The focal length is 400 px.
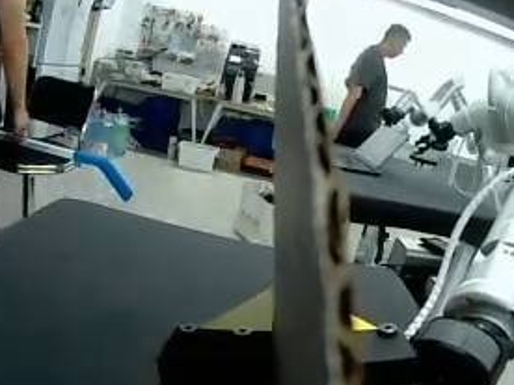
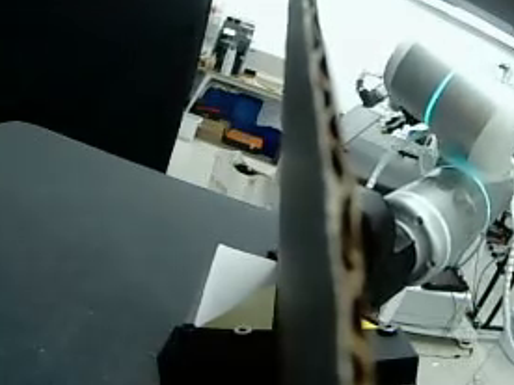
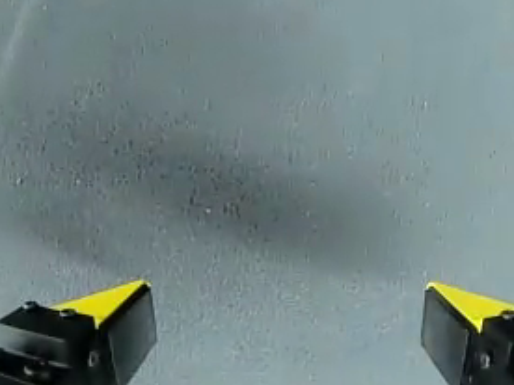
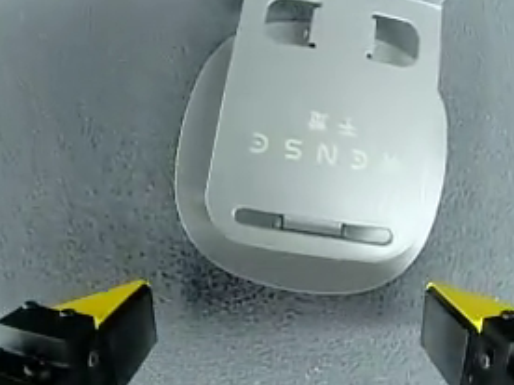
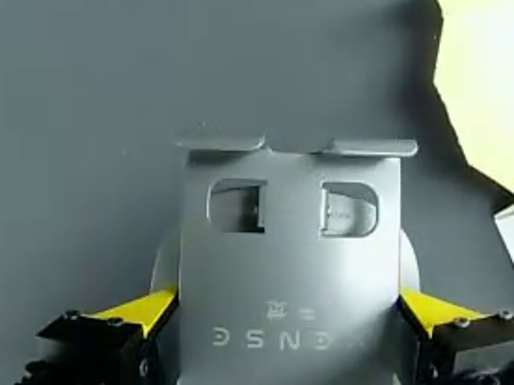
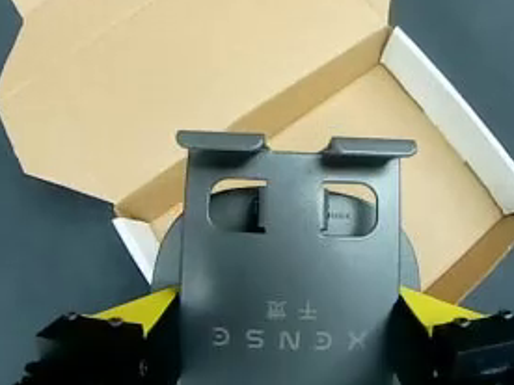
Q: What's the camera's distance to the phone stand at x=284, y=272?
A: 0.09 m
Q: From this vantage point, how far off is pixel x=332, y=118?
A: 0.24 m
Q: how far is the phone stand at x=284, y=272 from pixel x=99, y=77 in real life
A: 0.16 m
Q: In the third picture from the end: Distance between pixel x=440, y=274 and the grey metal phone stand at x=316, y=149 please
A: 0.06 m
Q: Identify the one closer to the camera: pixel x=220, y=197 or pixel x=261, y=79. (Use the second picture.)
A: Pixel x=220, y=197
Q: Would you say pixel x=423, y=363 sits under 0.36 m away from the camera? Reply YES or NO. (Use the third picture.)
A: YES
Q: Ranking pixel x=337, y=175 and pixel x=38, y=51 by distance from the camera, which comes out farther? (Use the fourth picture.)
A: Pixel x=38, y=51
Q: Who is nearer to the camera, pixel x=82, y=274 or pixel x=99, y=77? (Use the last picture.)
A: Pixel x=99, y=77
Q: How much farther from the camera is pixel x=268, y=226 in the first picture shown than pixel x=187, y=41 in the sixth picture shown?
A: 2.19 m
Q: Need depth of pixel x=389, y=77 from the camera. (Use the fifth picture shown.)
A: 0.27 m
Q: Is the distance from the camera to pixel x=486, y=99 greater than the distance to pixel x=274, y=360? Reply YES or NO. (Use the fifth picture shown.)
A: YES
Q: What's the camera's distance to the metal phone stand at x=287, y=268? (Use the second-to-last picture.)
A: 0.10 m
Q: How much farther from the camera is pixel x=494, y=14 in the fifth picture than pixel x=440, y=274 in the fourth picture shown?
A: 0.09 m
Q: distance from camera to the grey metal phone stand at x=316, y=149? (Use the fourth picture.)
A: 0.10 m
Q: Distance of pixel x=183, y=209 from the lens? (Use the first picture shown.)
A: 3.00 m
